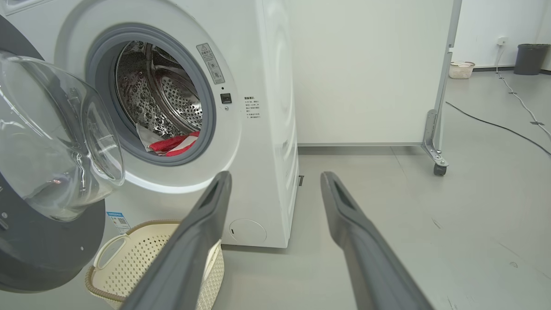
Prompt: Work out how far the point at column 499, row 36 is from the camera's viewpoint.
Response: 245.0 cm

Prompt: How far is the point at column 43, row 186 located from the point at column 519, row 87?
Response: 306.2 cm

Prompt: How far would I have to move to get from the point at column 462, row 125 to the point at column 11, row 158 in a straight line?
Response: 188.9 cm

